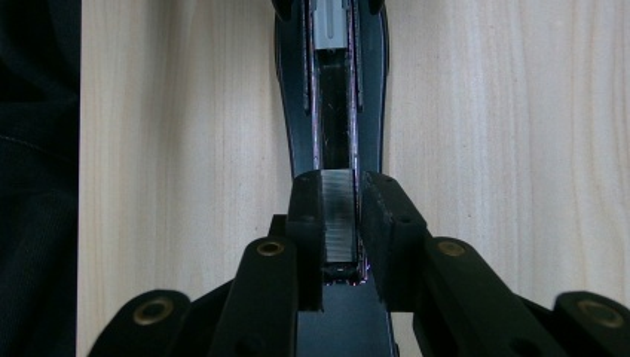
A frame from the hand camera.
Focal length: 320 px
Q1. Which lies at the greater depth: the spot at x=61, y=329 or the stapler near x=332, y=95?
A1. spot at x=61, y=329

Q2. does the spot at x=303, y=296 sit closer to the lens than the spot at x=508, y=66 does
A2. Yes

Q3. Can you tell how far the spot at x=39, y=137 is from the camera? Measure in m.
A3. 0.195

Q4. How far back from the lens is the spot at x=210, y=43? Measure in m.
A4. 0.167

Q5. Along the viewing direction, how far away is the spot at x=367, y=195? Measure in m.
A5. 0.091

